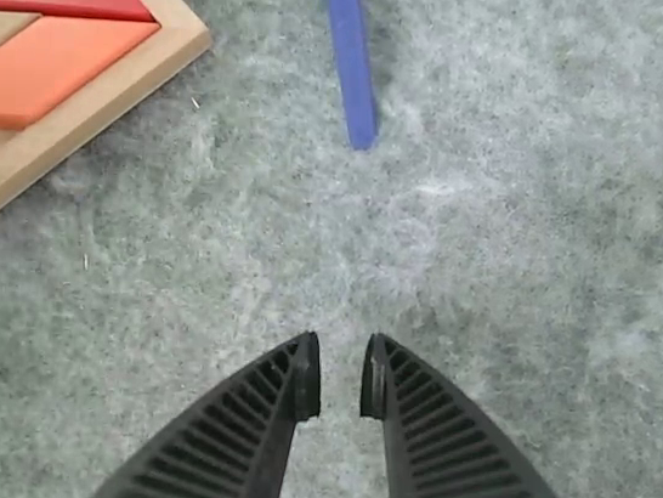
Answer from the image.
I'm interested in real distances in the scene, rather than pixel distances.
Operator: What's the spatial distance between the point at (154, 97) and the point at (630, 396)?
Robot: 17.5 cm
Operator: depth from camera for the point at (381, 107)
Robot: 17.9 cm
Operator: Could you estimate how far the point at (293, 57) is from the camera?
Robot: 18.3 cm
Operator: Please report the distance between the lens and the point at (630, 396).
Robot: 16.0 cm
